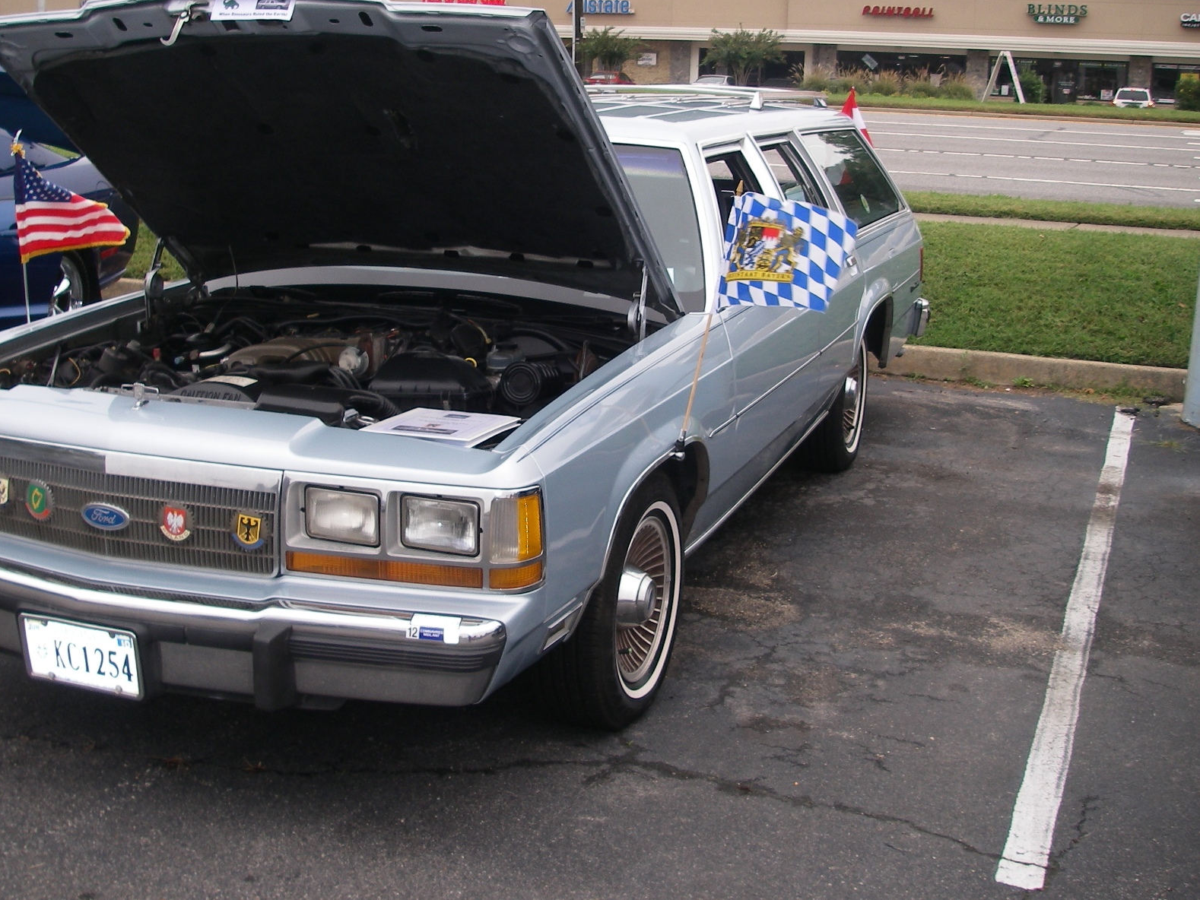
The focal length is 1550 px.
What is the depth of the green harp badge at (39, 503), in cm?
329.9
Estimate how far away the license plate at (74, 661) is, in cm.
324.3
